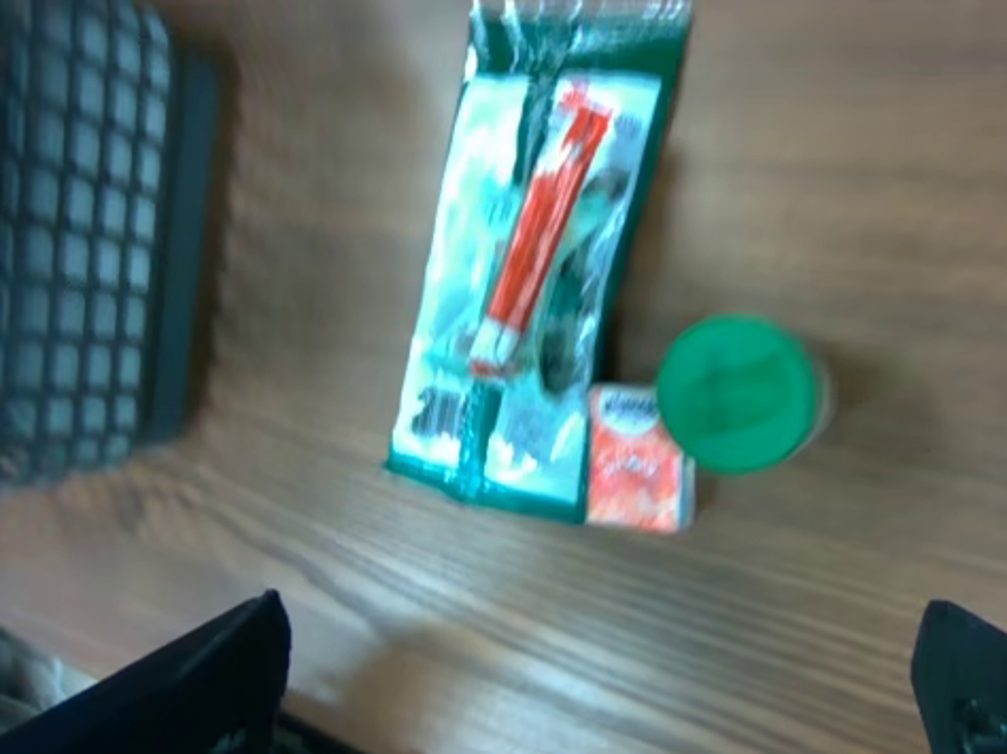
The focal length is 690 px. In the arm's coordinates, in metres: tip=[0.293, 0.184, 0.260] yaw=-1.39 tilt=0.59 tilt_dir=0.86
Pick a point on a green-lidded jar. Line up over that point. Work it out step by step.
Green-lidded jar: at (746, 396)
Going straight down, the gripper lands at: (813, 461)
Error right in the picture ≈ -0.017 m
Error up in the picture ≈ 0.033 m
Picture right, in the arm's axes = (cos(yaw), sin(yaw)) = (cos(-1.39), sin(-1.39)) = (0.180, -0.984)
Picture up, in the arm's axes = (-sin(yaw), cos(yaw)) = (0.984, 0.180)
Move = error right × picture right + error up × picture up = -0.017 × (0.180, -0.984) + 0.033 × (0.984, 0.180) = (0.029, 0.023) m
New position = tip + move = (0.293, 0.184) + (0.029, 0.023) = (0.322, 0.207) m
Distance to move = √(0.029² + 0.023²) = 0.037 m
Already lined up (within 0.02 m)? 0.037 ≥ 0.02, so no
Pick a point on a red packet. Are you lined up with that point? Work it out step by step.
Red packet: at (638, 464)
Going straight down, the gripper lands at: (813, 461)
Error right in the picture ≈ -0.084 m
Error up in the picture ≈ -0.003 m
Picture right, in the arm's axes = (cos(yaw), sin(yaw)) = (cos(-1.39), sin(-1.39)) = (0.180, -0.984)
Picture up, in the arm's axes = (-sin(yaw), cos(yaw)) = (0.984, 0.180)
Move = error right × picture right + error up × picture up = -0.084 × (0.180, -0.984) + (-0.003) × (0.984, 0.180) = (-0.018, 0.082) m
New position = tip + move = (0.293, 0.184) + (-0.018, 0.082) = (0.275, 0.266) m
Distance to move = √((-0.018)² + 0.082²) = 0.084 m
Lined up (within 0.02 m)? 0.084 ≥ 0.02, so no
